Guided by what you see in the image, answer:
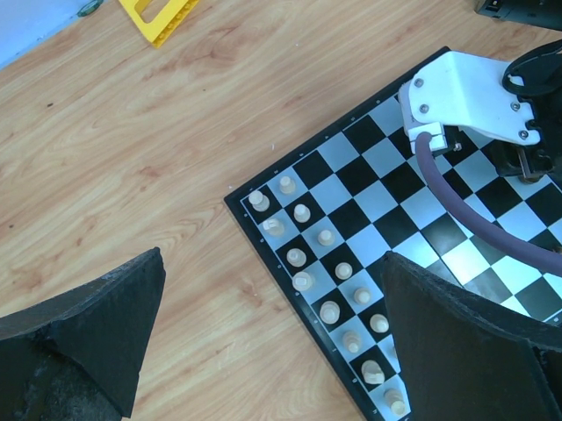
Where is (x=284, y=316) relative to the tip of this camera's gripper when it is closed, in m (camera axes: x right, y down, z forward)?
(0.006, 0.089, 0.236)

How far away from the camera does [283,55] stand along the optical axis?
0.439 m

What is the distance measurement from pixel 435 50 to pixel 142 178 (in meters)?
0.356

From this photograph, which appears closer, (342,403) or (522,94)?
(522,94)

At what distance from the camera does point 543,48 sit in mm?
246

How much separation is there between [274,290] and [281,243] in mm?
51

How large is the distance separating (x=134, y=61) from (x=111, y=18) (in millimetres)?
74

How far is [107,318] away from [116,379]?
0.76 inches

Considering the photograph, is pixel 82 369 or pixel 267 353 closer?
pixel 82 369

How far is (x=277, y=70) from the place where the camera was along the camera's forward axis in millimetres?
437

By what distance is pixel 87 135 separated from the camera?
455 mm

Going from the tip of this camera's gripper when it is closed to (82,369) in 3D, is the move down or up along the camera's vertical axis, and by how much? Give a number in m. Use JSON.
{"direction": "down", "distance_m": 0.017}

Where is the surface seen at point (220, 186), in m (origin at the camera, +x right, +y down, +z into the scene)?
(-0.067, -0.027, 0.420)

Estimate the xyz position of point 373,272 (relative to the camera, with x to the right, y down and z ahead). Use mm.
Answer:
(89, 59, 365)

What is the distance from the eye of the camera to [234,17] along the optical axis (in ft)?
1.502

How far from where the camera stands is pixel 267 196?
15.48 inches

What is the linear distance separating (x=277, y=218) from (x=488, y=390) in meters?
0.316

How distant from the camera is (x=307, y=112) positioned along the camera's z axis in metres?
0.422

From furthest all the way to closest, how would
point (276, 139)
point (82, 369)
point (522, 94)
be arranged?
point (276, 139) → point (522, 94) → point (82, 369)

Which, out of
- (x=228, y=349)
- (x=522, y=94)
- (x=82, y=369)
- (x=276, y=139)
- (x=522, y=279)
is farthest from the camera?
(x=276, y=139)

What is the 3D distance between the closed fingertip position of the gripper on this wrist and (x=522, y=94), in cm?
20.2

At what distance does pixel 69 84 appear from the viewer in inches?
18.59

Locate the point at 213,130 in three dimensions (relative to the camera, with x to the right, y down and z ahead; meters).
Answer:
(-0.077, -0.092, 0.434)

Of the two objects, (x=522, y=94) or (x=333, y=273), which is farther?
(x=333, y=273)

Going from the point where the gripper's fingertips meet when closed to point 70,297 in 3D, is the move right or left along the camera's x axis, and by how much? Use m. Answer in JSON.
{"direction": "left", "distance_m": 0.049}

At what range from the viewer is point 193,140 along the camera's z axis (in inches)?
17.12

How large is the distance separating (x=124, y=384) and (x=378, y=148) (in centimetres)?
33.3
